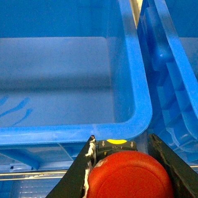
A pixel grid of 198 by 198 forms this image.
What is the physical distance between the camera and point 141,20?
0.304 meters

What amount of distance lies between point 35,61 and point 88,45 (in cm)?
13.0

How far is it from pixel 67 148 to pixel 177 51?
15.7cm

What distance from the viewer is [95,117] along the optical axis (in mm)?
322

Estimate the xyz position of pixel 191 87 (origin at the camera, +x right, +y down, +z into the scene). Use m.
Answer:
(0.090, -0.011, 0.157)

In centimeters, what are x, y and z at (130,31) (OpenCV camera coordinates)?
(3.8, -8.2, 20.2)

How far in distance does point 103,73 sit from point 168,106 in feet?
0.639

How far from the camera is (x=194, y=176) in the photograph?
6.4cm

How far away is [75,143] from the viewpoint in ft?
0.476

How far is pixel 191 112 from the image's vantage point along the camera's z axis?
0.490 ft

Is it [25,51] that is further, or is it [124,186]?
[25,51]

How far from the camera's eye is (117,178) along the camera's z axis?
0.064 meters

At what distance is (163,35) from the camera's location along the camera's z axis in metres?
0.200

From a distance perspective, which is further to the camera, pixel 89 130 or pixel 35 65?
pixel 35 65

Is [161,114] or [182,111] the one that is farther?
[161,114]

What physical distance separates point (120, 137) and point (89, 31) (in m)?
0.341

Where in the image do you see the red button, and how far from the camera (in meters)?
[129,177], 0.064 meters

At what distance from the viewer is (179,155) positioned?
0.769 ft
